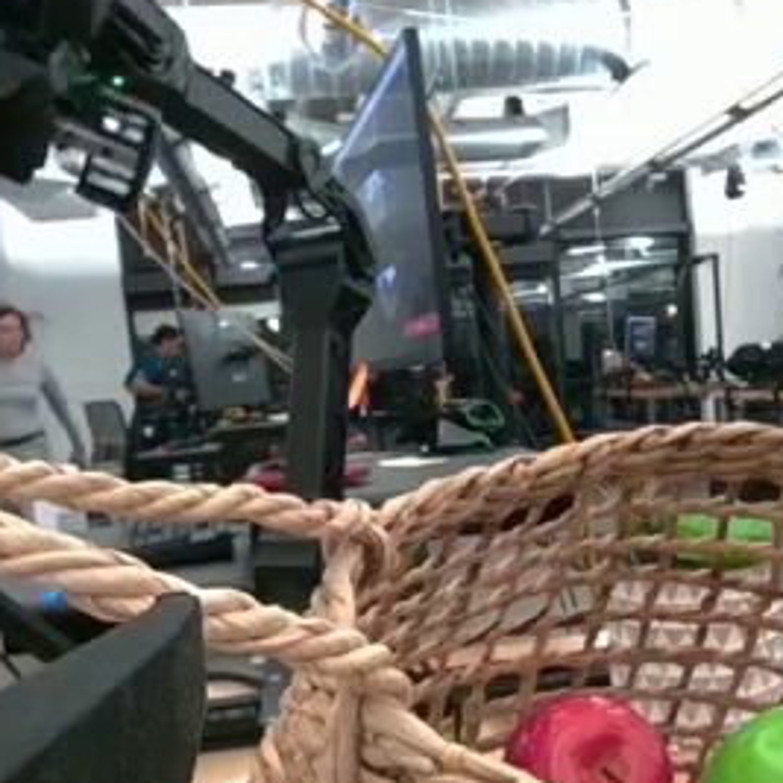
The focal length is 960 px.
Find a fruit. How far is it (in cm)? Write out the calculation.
Pixel: (590, 746)
Edge pixels: (522, 721), (672, 774)
Size in the image = √((672 - 522)² + (774 - 721)²) = 159 px
Actual size ≈ 6.9 cm
Depth = focal length × actual size / size in the image = 960 × 6.9 / 159 = 41.7 cm
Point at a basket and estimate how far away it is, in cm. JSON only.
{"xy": [523, 576], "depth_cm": 42.7}
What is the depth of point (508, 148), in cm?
552.4
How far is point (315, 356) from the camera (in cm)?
77.6
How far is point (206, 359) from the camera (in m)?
3.904
